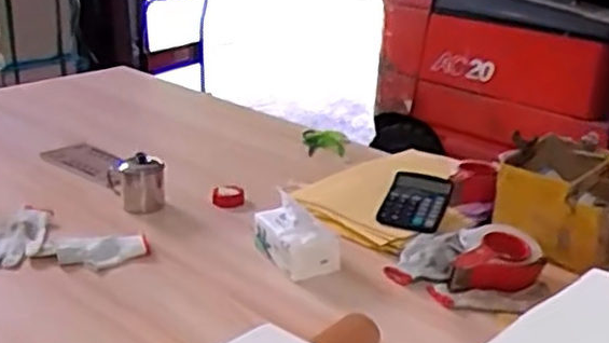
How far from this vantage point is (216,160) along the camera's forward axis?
2026 mm

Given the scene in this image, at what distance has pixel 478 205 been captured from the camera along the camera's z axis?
1.508 meters

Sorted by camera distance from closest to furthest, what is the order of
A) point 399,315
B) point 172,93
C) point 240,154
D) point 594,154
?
point 399,315
point 594,154
point 240,154
point 172,93

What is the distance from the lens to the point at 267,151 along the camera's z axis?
1959 mm

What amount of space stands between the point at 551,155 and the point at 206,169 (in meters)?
0.919

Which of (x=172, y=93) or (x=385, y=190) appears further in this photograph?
(x=172, y=93)

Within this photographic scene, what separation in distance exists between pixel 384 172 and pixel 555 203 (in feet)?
1.225

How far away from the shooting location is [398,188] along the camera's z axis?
147.9cm

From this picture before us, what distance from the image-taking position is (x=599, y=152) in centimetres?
147.8

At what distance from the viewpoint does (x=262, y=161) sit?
6.415ft

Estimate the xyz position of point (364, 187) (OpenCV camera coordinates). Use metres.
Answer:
(0.121, 0.031, 1.535)

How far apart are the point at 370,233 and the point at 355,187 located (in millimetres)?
164

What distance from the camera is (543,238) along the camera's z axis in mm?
1334

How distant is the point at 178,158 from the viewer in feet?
6.783

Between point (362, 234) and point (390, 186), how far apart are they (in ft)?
0.451

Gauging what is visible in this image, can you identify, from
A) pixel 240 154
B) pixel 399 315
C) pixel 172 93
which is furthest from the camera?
pixel 172 93

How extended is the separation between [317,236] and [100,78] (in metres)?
1.224

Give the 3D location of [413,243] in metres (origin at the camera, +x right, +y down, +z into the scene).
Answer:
(0.194, 0.127, 1.369)

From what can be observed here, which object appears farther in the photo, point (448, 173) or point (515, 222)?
point (448, 173)

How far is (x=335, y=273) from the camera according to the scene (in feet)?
4.280

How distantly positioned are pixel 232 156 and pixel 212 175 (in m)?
0.086

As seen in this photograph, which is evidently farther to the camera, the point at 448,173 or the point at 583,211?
the point at 448,173

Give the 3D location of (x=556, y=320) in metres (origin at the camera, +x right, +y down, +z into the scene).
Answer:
(0.164, 0.097, 0.506)
